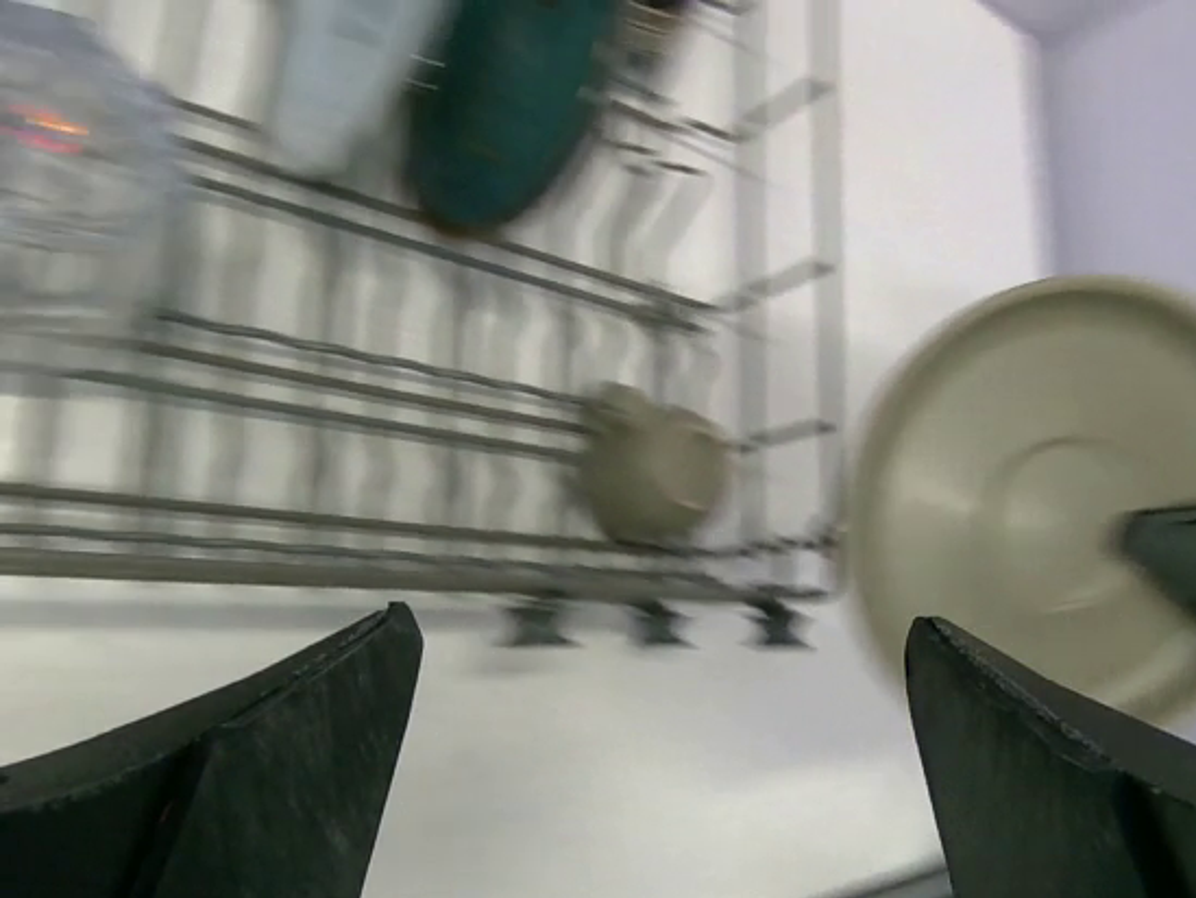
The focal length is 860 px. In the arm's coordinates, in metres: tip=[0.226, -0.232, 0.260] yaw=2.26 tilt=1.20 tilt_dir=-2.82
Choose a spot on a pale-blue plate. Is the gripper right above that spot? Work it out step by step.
Pale-blue plate: pixel (349, 66)
Going straight down, the gripper lands at: (248, 651)
Gap right in the picture ≈ -0.009 m, ignoring height (the point only appears right of the landing spot because of the viewpoint)
Gap up in the picture ≈ 0.204 m
Picture right, in the arm's axes = (cos(yaw), sin(yaw)) = (cos(2.26), sin(2.26)) = (-0.636, 0.772)
Picture up, in the arm's axes = (-sin(yaw), cos(yaw)) = (-0.772, -0.636)
Move = gap right × picture right + gap up × picture up = -0.009 × (-0.636, 0.772) + 0.204 × (-0.772, -0.636) = (-0.152, -0.137) m
New position = tip + move = (0.226, -0.232) + (-0.152, -0.137) = (0.074, -0.369) m
Distance to move = √((-0.152)² + (-0.137)²) = 0.205 m
Lined up (within 0.02 m)? 0.205 ≥ 0.02, so no
